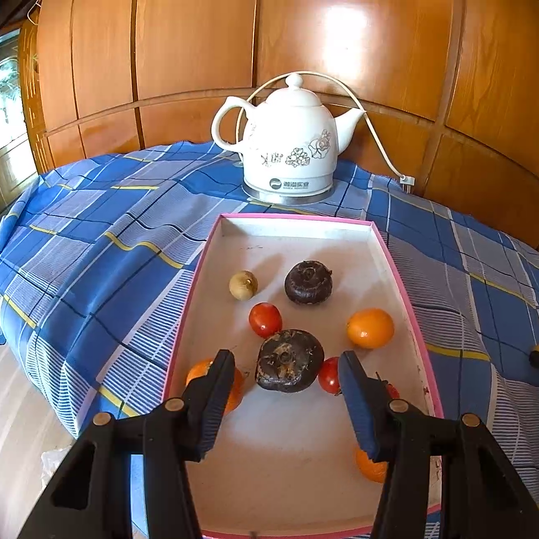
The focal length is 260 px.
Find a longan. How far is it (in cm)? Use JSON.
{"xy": [243, 284], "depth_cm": 22.0}
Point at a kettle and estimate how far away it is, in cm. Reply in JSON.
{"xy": [292, 141], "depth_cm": 30.1}
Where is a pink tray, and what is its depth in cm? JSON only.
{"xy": [401, 286], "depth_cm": 22.2}
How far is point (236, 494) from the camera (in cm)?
12.4
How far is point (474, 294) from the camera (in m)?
0.272
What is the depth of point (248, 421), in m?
0.161
